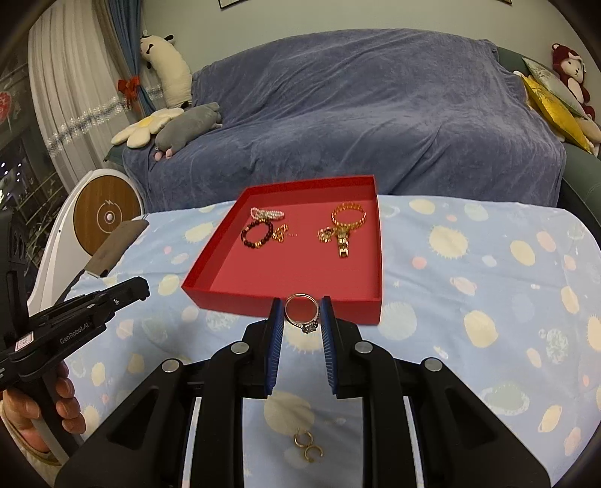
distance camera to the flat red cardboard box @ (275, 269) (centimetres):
32.5
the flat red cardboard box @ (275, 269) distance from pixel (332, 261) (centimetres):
8.1
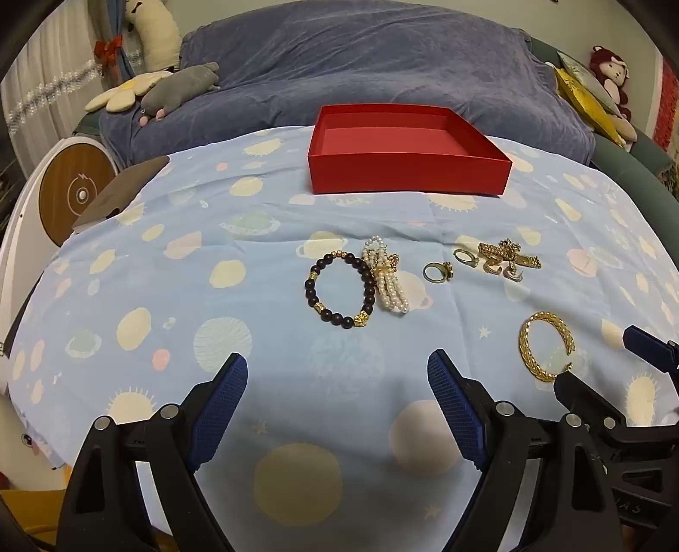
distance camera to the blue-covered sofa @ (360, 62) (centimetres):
92.1
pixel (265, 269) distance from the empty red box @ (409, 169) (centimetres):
18.6
